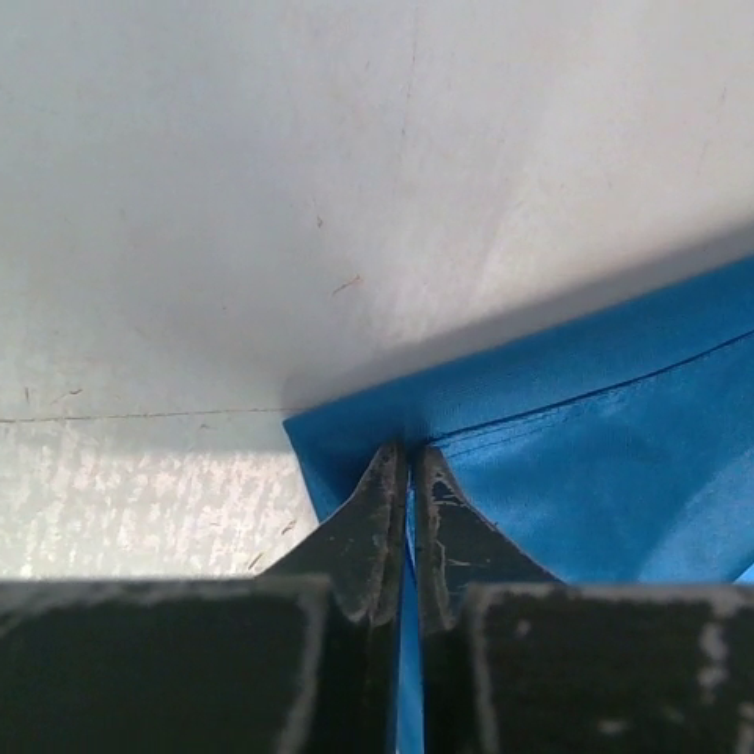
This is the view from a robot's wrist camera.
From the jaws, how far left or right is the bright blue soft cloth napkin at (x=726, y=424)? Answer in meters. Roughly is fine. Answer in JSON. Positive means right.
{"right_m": 0.09}
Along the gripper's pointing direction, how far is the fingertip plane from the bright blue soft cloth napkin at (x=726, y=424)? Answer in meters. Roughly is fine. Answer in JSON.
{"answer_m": 0.03}
